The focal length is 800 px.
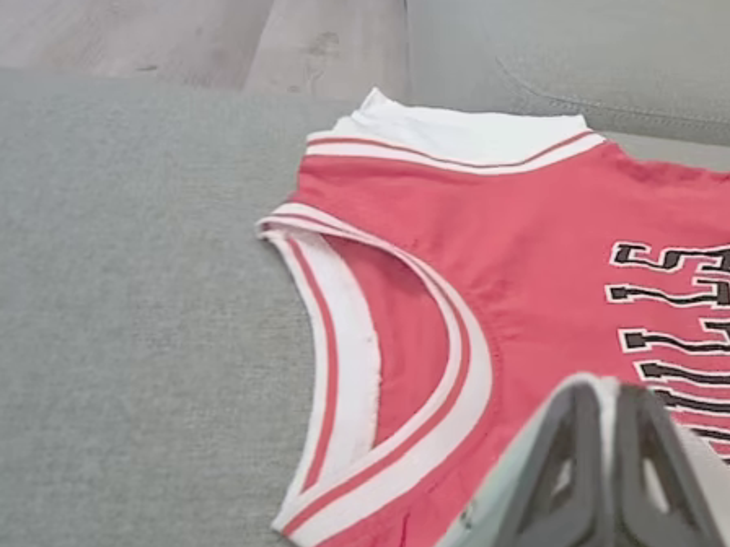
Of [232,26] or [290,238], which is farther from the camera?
[232,26]

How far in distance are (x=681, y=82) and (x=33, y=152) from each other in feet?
1.692

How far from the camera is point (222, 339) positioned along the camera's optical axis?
30.6 centimetres

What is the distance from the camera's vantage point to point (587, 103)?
2.190 feet

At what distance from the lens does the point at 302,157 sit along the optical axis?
17.00 inches

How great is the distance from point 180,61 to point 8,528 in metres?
1.349

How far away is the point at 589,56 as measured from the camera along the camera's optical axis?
0.705 m

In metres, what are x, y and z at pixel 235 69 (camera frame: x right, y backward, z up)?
(-0.206, -1.504, 0.346)

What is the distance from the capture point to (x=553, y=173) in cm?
41.1

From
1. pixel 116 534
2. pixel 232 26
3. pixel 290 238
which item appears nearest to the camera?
pixel 116 534

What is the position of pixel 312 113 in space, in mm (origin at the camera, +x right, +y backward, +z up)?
(-27, -490, 91)

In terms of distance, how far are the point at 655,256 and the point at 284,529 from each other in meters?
0.212

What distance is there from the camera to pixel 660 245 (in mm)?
365

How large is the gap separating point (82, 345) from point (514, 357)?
147 mm

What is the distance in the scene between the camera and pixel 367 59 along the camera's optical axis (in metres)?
1.615

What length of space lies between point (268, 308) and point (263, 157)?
128 millimetres

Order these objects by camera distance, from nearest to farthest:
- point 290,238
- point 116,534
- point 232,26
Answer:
point 116,534
point 290,238
point 232,26

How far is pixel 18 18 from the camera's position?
1590mm

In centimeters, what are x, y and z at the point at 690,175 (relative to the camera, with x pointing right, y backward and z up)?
(17.9, -42.6, 5.8)

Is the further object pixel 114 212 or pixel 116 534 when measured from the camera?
pixel 114 212

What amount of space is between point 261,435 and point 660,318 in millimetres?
166

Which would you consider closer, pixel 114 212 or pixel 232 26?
pixel 114 212

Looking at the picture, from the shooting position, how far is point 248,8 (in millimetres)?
1761
